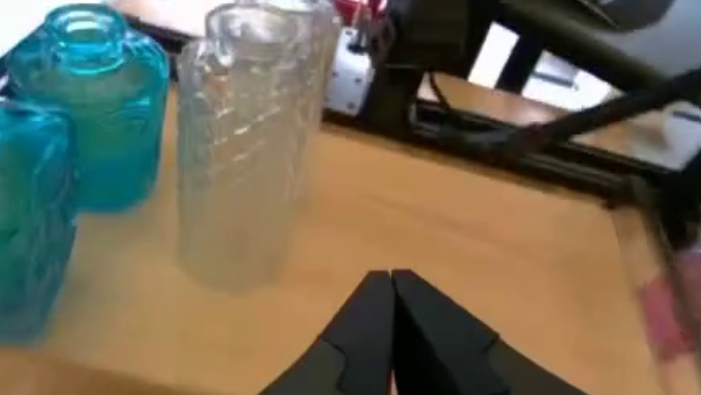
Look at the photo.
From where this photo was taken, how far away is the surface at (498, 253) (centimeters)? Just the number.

32

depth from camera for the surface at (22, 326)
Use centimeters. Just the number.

20

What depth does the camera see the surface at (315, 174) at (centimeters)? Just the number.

32

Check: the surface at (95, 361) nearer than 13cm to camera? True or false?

false

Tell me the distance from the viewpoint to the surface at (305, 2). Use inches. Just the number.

9

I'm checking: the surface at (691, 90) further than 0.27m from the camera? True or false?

true

